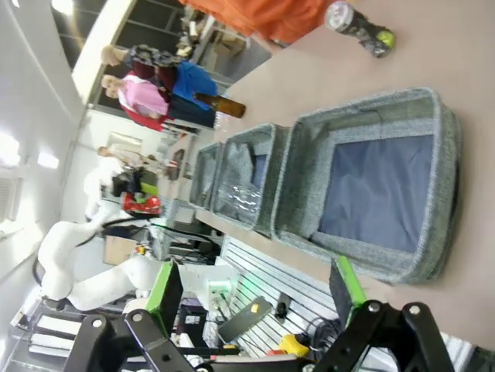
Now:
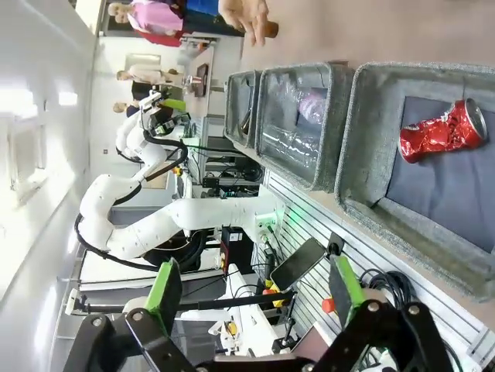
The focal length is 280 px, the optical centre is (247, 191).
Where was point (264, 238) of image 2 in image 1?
[216, 304]
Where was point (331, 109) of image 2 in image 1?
[272, 159]
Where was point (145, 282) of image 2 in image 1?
hidden
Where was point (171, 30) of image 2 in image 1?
[155, 113]
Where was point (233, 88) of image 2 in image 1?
[201, 162]
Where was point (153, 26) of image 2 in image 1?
[140, 106]
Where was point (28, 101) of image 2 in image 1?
[13, 149]
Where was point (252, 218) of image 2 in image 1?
[206, 283]
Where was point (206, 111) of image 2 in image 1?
[176, 193]
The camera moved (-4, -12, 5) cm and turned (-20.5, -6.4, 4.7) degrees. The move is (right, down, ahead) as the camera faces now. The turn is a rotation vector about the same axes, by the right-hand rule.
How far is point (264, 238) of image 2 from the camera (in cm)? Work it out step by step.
In image 1: (216, 304)
Lens distortion: too large to triangulate
Estimated depth ~ 105.2 cm
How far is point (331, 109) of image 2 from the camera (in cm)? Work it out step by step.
In image 1: (272, 159)
Lens distortion: too large to triangulate
Estimated depth ~ 41.0 cm
